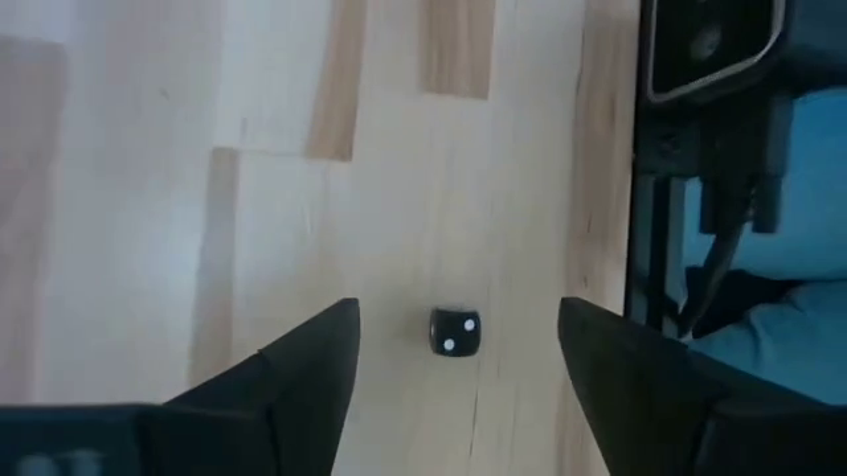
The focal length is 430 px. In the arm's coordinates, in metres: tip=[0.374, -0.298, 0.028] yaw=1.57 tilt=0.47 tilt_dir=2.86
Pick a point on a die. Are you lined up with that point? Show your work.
Die: pixel (454, 324)
Where the gripper would land: (446, 310)
Gap right in the picture ≈ 0.002 m
Gap up in the picture ≈ -0.004 m
Picture right, in the arm's axes = (cos(yaw), sin(yaw)) = (cos(1.57), sin(1.57)) = (0.001, 1.000)
Picture up, in the arm's axes = (-sin(yaw), cos(yaw)) = (-1.000, 0.001)
Move = gap right × picture right + gap up × picture up = 0.002 × (0.001, 1.000) + (-0.004) × (-1.000, 0.001) = (0.004, 0.002) m
Target = tip + move = (0.374, -0.298) + (0.004, 0.002) = (0.378, -0.296) m
Length of the move = √(0.004² + 0.002²) = 0.004 m
Lined up (within 0.02 m)? 0.004 < 0.02, so yes
